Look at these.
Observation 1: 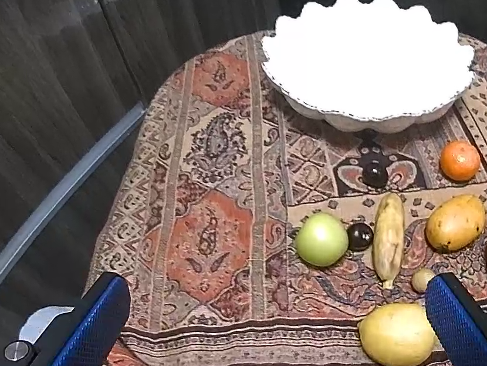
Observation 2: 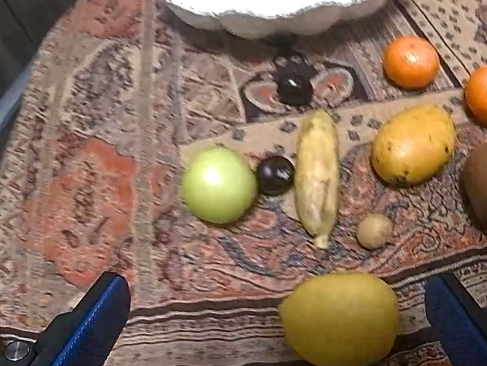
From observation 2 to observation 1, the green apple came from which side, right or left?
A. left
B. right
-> A. left
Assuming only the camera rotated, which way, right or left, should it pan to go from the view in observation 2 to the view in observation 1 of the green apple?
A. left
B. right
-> A. left
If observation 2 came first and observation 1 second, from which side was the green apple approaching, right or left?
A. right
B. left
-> B. left
